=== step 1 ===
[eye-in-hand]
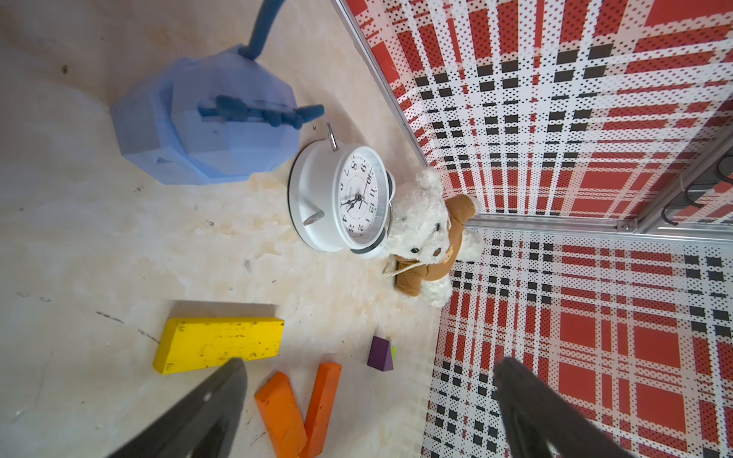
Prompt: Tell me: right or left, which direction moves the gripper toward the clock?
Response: left

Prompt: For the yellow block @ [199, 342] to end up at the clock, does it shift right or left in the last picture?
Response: right

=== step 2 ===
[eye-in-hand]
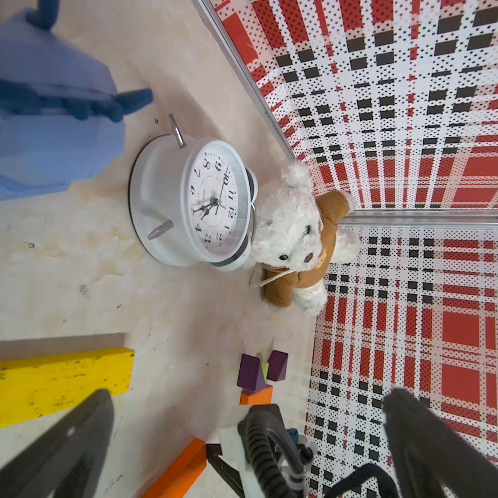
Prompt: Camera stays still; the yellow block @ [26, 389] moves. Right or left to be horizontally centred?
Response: right

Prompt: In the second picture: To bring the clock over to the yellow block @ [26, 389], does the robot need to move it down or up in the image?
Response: down

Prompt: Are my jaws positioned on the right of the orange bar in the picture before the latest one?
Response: yes

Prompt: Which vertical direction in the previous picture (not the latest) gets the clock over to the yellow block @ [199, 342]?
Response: down

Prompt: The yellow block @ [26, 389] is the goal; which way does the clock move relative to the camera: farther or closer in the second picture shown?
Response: closer

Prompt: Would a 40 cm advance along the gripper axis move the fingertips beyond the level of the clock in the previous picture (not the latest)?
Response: yes

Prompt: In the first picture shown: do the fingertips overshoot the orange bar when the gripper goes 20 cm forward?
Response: yes

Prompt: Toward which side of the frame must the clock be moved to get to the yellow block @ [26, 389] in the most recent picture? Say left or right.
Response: left

